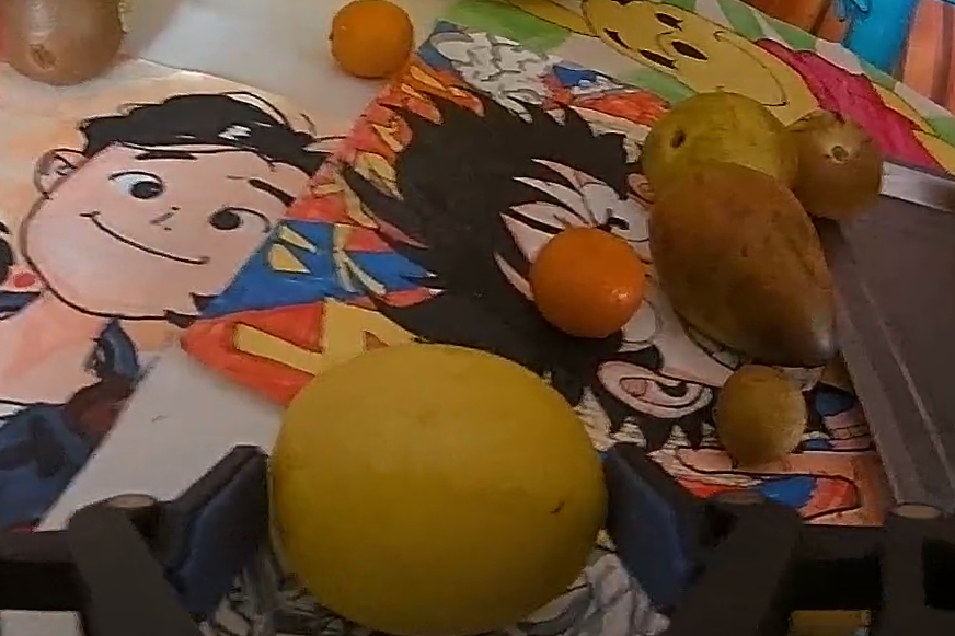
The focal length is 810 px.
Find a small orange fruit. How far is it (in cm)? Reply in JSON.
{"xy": [587, 276], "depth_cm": 22.4}
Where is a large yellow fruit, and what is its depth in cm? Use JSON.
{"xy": [435, 484], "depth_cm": 11.7}
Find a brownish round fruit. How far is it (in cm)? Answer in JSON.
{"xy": [837, 153], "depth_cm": 32.0}
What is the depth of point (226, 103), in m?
0.284
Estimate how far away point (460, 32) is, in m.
0.383
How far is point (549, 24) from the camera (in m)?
0.435
